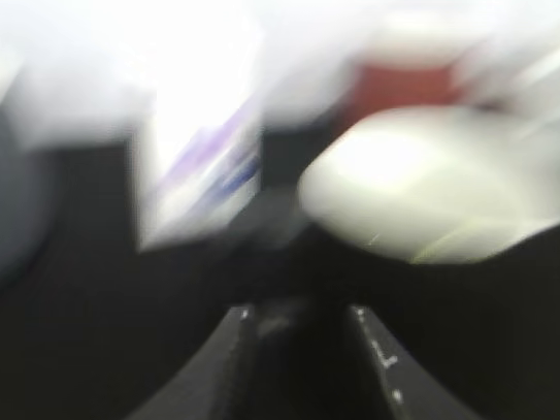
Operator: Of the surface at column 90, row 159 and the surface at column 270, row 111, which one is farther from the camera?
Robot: the surface at column 270, row 111
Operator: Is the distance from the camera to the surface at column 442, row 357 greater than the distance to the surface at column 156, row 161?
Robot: no
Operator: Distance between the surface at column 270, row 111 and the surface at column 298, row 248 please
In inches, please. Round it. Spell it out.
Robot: seven inches
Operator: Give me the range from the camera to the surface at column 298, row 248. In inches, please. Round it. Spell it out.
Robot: eleven inches
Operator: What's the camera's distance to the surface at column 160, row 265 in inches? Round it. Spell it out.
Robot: eleven inches
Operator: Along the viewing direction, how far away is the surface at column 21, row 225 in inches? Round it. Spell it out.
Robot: ten inches
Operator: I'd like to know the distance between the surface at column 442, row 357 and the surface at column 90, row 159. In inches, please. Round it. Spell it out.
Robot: eleven inches
